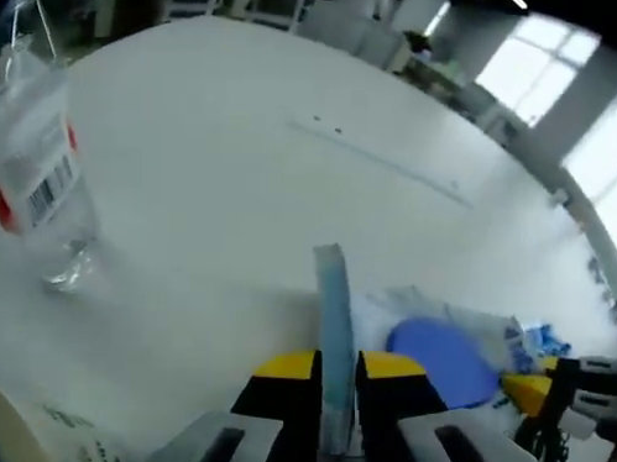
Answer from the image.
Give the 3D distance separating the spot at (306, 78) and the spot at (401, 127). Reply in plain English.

Taking depth into account, the spot at (306, 78) and the spot at (401, 127) are 18.8 cm apart.

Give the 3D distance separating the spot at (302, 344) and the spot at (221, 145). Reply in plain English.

Taking depth into account, the spot at (302, 344) and the spot at (221, 145) are 18.5 cm apart.

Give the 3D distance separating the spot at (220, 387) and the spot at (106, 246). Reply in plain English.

Taking depth into account, the spot at (220, 387) and the spot at (106, 246) are 11.4 cm apart.

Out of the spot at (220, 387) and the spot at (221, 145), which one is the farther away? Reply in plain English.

Of the spot at (220, 387) and the spot at (221, 145), the more remote from the camera is the spot at (221, 145).

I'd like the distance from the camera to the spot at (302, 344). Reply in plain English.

The spot at (302, 344) sits 14.6 cm from the camera.

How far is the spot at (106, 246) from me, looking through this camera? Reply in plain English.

From the lens, the spot at (106, 246) is about 13.6 cm away.

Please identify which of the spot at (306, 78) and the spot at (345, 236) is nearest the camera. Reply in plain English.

Looking at the spot at (306, 78) and the spot at (345, 236), the camera sits closer to the spot at (345, 236).

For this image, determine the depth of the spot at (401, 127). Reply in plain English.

In this image, the depth of the spot at (401, 127) is roughly 41.3 cm.

